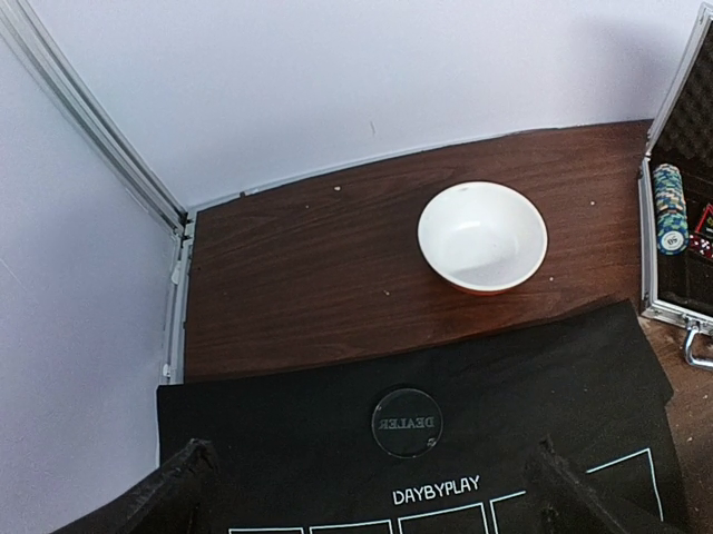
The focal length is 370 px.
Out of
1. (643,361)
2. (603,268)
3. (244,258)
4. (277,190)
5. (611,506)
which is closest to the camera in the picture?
(611,506)

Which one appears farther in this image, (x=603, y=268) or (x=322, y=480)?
(x=603, y=268)

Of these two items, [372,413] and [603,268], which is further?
[603,268]

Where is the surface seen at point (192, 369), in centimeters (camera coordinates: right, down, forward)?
(-18.9, 10.0, 36.7)

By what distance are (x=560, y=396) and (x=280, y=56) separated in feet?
1.399

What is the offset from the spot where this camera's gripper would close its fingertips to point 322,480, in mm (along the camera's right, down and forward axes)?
(-40, 122, 196)

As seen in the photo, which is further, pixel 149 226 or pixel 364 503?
pixel 149 226

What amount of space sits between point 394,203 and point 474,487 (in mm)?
308

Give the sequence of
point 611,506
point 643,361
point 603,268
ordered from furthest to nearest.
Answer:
1. point 603,268
2. point 643,361
3. point 611,506

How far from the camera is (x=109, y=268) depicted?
358mm

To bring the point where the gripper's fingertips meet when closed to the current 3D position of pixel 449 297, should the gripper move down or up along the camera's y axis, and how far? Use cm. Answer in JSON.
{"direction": "up", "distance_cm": 3.3}

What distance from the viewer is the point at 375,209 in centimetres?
42.5

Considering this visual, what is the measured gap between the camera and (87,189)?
13.13 inches

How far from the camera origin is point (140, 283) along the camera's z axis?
1.349ft

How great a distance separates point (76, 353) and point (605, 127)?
27.71 inches

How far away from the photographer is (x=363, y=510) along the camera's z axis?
0.273 meters

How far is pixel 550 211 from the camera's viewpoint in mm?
383

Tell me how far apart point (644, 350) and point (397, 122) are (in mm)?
373

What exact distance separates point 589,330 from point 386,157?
12.61 inches

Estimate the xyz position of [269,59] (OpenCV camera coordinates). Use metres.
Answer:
(-0.104, -0.230, 0.341)

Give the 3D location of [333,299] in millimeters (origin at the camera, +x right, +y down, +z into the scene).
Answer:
(-34, 22, 379)

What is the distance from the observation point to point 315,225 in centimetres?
42.9

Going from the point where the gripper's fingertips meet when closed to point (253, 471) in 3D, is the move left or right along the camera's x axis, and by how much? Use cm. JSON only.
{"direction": "left", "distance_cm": 10.5}

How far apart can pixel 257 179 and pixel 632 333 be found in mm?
478

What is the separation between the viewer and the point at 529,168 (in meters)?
0.418

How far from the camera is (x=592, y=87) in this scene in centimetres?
39.3

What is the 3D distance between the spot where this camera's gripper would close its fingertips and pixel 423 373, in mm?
233
